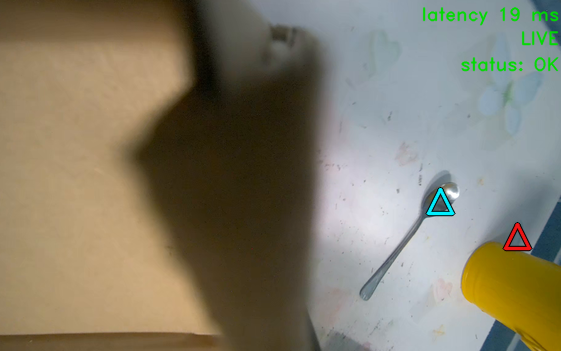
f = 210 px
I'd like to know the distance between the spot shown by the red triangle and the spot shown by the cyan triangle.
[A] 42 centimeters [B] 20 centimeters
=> [B]
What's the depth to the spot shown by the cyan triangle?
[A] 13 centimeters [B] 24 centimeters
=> [B]
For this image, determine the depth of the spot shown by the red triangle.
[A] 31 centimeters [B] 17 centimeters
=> [A]
